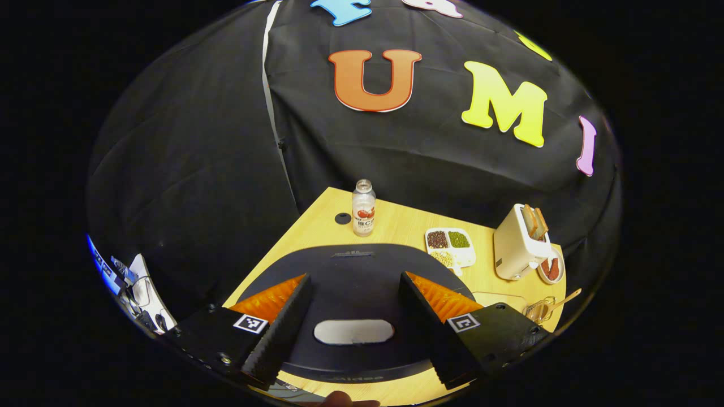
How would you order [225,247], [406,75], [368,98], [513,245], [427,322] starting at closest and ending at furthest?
[427,322] < [513,245] < [406,75] < [368,98] < [225,247]

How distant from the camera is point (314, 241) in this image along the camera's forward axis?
47.5 centimetres

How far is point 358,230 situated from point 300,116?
0.553 m

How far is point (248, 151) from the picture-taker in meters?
0.626

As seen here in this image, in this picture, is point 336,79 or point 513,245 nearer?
point 513,245

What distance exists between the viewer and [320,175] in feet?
2.523

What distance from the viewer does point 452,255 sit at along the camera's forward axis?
409mm

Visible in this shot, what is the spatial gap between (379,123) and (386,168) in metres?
0.183

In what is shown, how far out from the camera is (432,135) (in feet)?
1.675

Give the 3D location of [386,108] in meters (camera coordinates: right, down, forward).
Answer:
(0.086, -0.359, 0.519)

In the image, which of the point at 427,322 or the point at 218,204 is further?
the point at 218,204

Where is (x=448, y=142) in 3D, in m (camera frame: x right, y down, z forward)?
(0.283, -0.226, 0.500)

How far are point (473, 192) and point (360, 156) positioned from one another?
0.441 metres

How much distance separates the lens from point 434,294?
4.18 inches

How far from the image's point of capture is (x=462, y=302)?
3.55 inches

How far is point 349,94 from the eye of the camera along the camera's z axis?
51.9 centimetres

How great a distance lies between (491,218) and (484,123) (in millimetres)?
419

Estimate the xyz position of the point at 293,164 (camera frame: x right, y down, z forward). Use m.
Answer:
(-0.322, -0.218, 0.811)

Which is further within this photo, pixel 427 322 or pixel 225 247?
pixel 225 247

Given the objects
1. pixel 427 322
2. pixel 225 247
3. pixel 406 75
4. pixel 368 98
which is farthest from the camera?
pixel 225 247

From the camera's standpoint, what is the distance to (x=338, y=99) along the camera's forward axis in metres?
0.545

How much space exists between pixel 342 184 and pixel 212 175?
54.6 centimetres

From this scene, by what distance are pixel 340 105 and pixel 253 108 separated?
0.376 m
